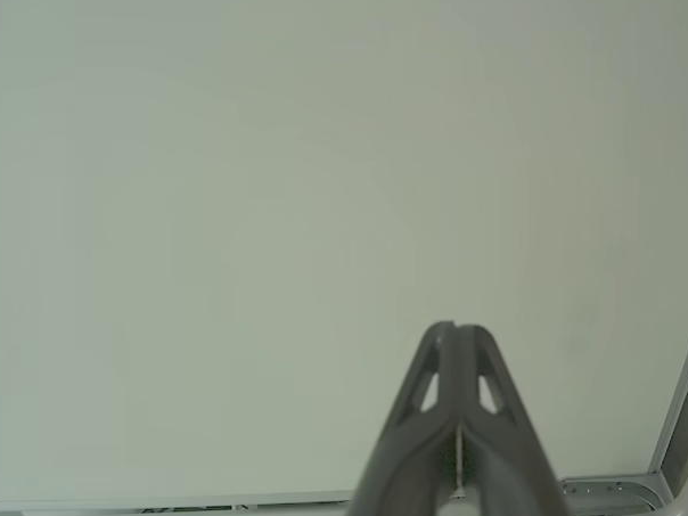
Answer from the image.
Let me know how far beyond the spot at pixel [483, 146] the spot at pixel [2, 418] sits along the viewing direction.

222 mm

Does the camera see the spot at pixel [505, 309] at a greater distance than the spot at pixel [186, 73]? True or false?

true

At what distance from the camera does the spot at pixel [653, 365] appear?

726 mm

